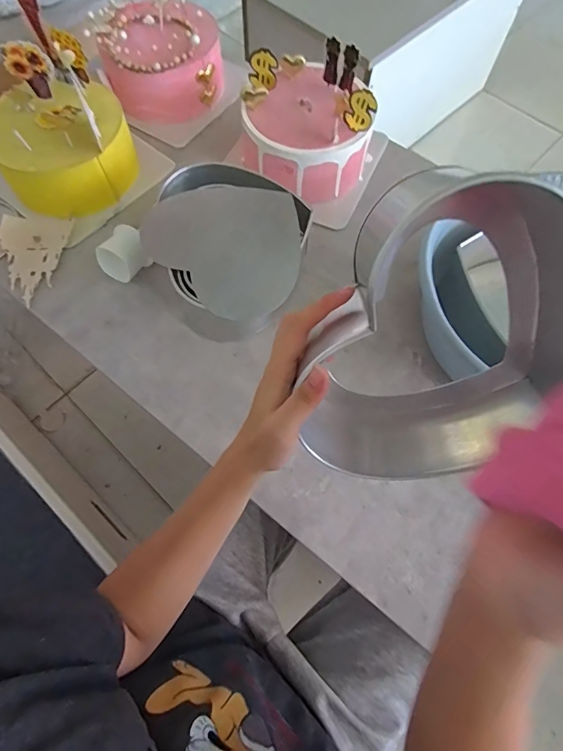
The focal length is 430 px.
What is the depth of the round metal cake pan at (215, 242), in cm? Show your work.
Opposite edges: (148, 212), (295, 284)
True size ≈ 20.1 cm
Size in pixels = sqrt((295 - 148)^2 + (284 - 212)^2) = 164 px
Distance from the camera = focal length * true size / size in pixels = 430 * 20.1 / 164 = 52.7 cm
